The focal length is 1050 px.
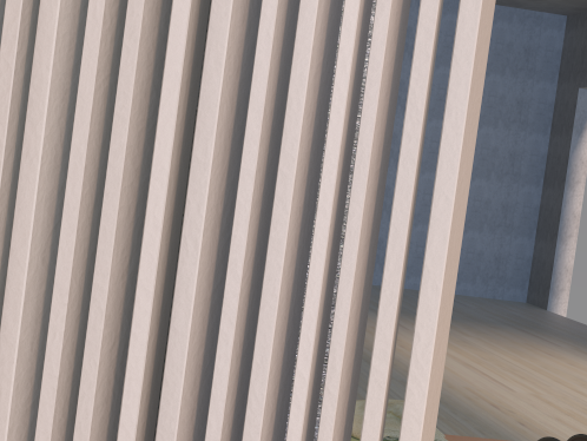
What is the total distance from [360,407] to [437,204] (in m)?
3.16

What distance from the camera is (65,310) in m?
0.71

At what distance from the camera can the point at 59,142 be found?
2.37 feet

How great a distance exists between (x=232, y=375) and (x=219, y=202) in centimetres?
12

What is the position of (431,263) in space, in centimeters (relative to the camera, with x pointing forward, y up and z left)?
(77, -3, -10)

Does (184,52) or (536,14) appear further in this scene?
(536,14)

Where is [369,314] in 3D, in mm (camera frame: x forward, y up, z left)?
(7825, -693, -558)

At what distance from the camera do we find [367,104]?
75 centimetres

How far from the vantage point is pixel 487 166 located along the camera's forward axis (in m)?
10.1

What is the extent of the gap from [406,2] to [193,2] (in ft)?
0.55

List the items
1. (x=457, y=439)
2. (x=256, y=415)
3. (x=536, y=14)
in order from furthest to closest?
(x=536, y=14), (x=457, y=439), (x=256, y=415)

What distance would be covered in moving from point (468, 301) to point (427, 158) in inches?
54.7

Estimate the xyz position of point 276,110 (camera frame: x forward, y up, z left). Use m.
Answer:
(0.76, 0.08, 0.01)

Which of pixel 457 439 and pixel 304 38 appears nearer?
pixel 304 38

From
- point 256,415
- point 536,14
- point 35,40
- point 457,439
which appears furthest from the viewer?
point 536,14

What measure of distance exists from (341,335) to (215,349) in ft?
0.32

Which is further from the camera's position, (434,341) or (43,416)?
(434,341)

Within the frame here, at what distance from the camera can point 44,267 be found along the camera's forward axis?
28.6 inches

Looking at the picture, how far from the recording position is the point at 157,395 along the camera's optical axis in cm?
78

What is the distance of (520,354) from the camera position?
6.89m

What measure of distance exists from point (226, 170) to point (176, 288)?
0.09m

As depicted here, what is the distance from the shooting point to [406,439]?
77 centimetres

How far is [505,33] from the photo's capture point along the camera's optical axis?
1004 cm
